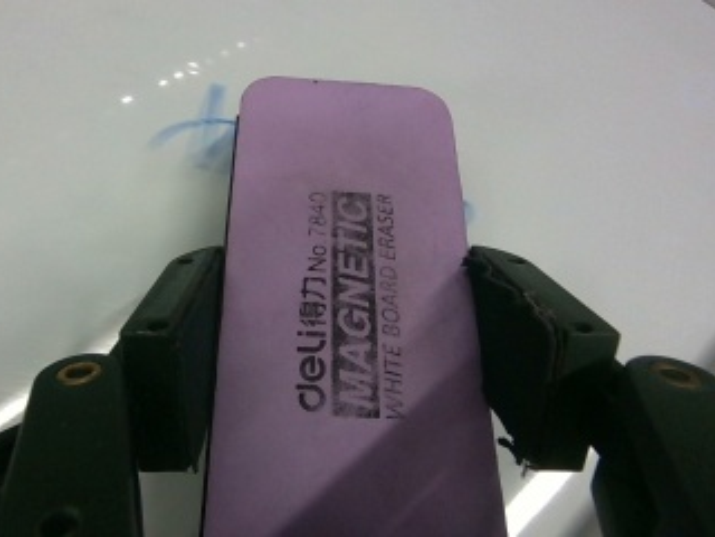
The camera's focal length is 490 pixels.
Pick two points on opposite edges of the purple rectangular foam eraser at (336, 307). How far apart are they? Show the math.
Real size ≈ 4.4 cm
Opposite edges: (224, 307), (472, 307)
Apparent size = 472 - 224 = 248 px
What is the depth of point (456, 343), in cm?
8.4
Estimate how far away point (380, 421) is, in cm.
7.8
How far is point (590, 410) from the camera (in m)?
0.068
